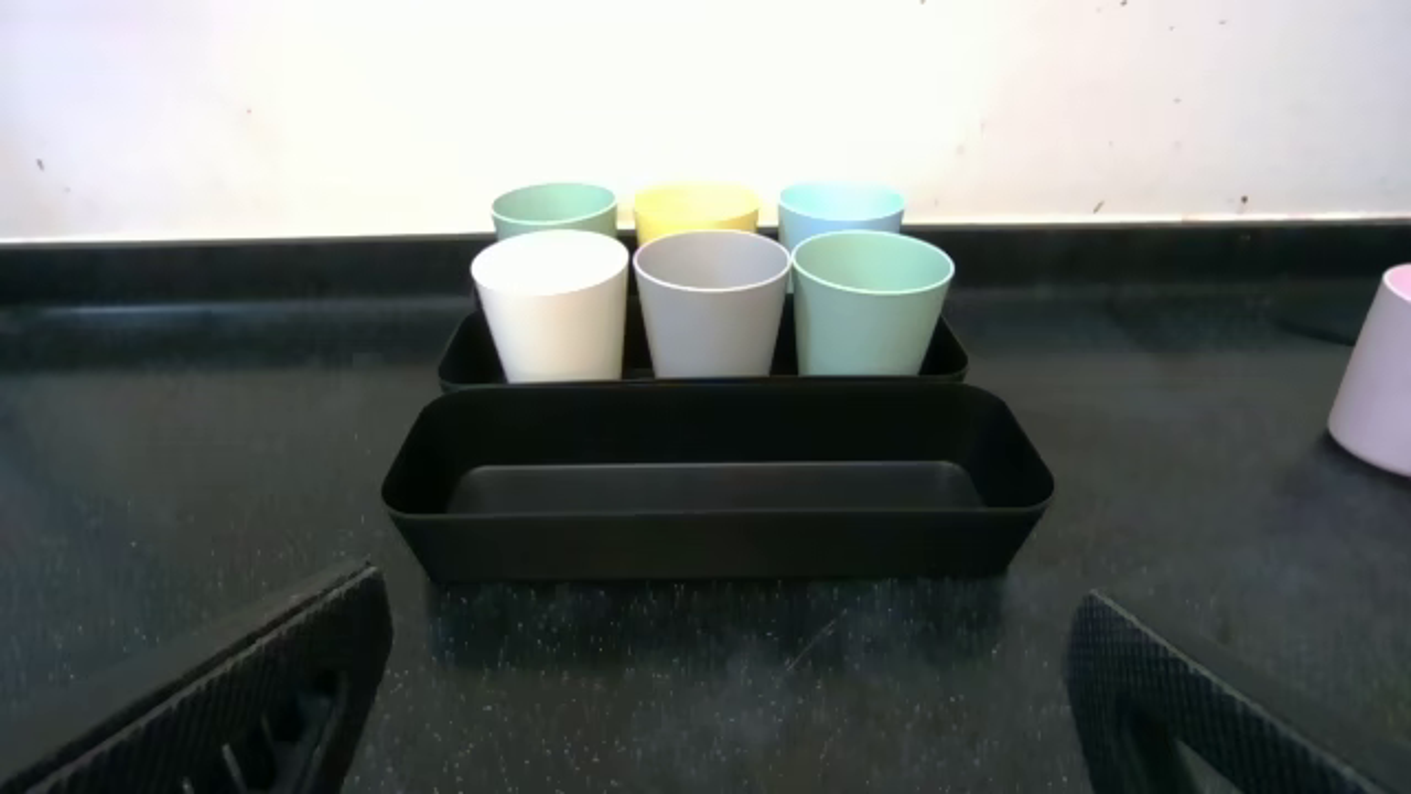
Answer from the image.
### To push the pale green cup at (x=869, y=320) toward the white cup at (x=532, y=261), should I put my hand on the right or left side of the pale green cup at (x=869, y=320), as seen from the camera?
right

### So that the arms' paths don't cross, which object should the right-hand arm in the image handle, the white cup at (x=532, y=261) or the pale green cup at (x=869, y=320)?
the pale green cup

